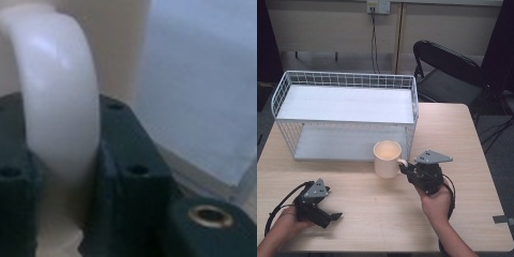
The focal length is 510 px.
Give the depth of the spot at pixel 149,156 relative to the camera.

The depth of the spot at pixel 149,156 is 8.5 centimetres.

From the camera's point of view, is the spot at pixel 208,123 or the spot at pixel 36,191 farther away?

Checking the spot at pixel 36,191 against the spot at pixel 208,123, the farther from the camera turns out to be the spot at pixel 208,123.

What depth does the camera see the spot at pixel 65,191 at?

From the lens, the spot at pixel 65,191 is about 8.7 centimetres away.

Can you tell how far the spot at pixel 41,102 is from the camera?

The distance between the lens and the spot at pixel 41,102 is 8.0 centimetres.

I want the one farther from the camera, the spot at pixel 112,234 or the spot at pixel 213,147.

Seen from the camera, of the spot at pixel 112,234 and the spot at pixel 213,147 the further one is the spot at pixel 213,147.

